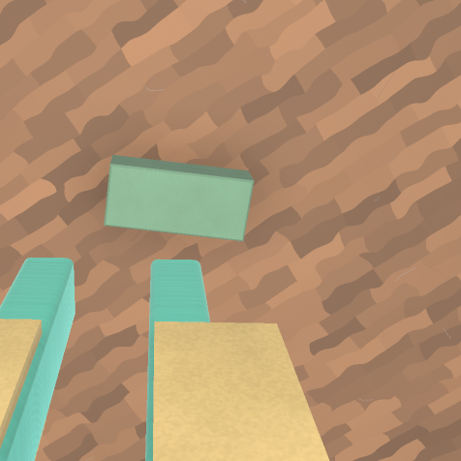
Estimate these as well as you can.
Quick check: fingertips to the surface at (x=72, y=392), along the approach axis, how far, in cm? About 26.2 cm along the axis.
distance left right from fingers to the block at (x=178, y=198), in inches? 1.0 in to the right, roughly.
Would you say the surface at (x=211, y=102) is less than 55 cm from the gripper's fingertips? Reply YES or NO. YES
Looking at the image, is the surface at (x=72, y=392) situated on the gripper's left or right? Left, no doubt.
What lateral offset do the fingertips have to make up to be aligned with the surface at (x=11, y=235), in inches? It's 3.5 in to the left.
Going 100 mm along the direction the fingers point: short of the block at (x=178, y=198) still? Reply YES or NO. YES
